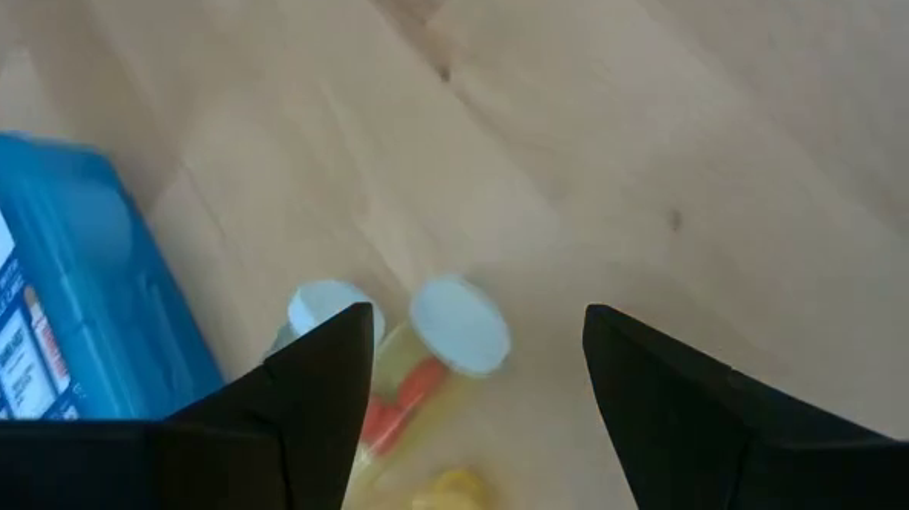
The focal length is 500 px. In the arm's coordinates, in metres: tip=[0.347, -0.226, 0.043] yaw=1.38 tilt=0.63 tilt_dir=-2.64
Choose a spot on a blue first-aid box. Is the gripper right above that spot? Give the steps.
Blue first-aid box: pixel (68, 342)
Spot straight below the gripper: (537, 318)
Gap right in the image ≈ -0.157 m
Gap up in the image ≈ -0.009 m
Image right, in the arm's axes = (cos(yaw), sin(yaw)) = (cos(1.38), sin(1.38)) = (0.190, 0.982)
Image up, in the arm's axes = (-sin(yaw), cos(yaw)) = (-0.982, 0.190)
Move = gap right × image right + gap up × image up = -0.157 × (0.190, 0.982) + (-0.009) × (-0.982, 0.190) = (-0.021, -0.156) m
New position = tip + move = (0.347, -0.226) + (-0.021, -0.156) = (0.326, -0.382) m
Distance to move = √((-0.021)² + (-0.156)²) = 0.157 m
Lined up (within 0.02 m)? 0.157 ≥ 0.02, so no
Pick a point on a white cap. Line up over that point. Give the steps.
White cap: pixel (324, 296)
Spot straight below the gripper: (537, 318)
Gap right in the image ≈ -0.075 m
Gap up in the image ≈ 0.008 m
Image right, in the arm's axes = (cos(yaw), sin(yaw)) = (cos(1.38), sin(1.38)) = (0.190, 0.982)
Image up, in the arm's axes = (-sin(yaw), cos(yaw)) = (-0.982, 0.190)
Move = gap right × image right + gap up × image up = -0.075 × (0.190, 0.982) + 0.008 × (-0.982, 0.190) = (-0.022, -0.072) m
New position = tip + move = (0.347, -0.226) + (-0.022, -0.072) = (0.325, -0.298) m
Distance to move = √((-0.022)² + (-0.072)²) = 0.075 m
Lined up before the move (within 0.02 m)? 0.075 ≥ 0.02, so no
